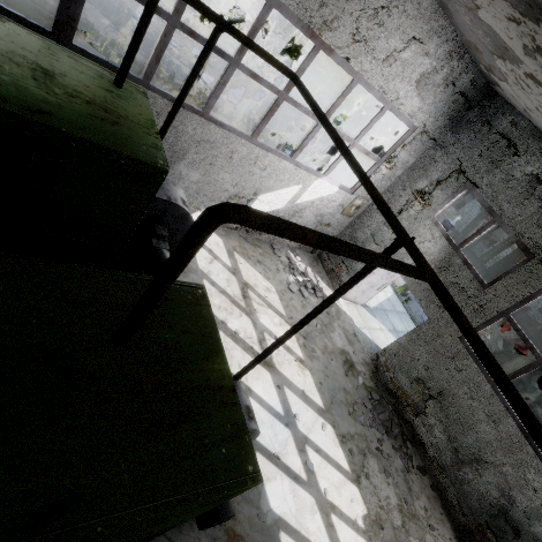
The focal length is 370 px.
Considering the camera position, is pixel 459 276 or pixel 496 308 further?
pixel 459 276

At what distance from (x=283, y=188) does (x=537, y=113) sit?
5868 millimetres

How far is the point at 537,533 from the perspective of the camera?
7.52 m

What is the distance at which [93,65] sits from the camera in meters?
5.58

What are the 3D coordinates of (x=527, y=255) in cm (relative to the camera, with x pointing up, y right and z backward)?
(34, 606, -866)

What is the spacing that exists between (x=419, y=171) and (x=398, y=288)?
260 inches

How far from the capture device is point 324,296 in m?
11.8

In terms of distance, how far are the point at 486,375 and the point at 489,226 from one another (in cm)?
373

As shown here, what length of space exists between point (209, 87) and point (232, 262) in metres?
11.7

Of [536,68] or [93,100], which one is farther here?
[536,68]

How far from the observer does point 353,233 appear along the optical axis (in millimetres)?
12407

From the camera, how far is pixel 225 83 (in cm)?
755

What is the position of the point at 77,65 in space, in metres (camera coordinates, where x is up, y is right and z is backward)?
(2.81, -2.65, -5.29)

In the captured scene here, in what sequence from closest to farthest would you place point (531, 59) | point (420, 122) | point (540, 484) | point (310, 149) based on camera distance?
point (531, 59) < point (540, 484) < point (420, 122) < point (310, 149)

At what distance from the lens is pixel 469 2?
5.89 meters

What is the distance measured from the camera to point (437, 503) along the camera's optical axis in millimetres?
8817

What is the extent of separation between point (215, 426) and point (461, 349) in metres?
8.32

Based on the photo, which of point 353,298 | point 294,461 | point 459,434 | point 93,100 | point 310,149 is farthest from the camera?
point 310,149

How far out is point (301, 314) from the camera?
34.1ft

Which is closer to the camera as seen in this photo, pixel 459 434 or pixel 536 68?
pixel 536 68

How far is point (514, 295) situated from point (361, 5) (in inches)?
278

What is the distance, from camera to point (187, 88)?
5.94 metres

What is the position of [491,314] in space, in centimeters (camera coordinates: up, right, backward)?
(-109, 543, -894)
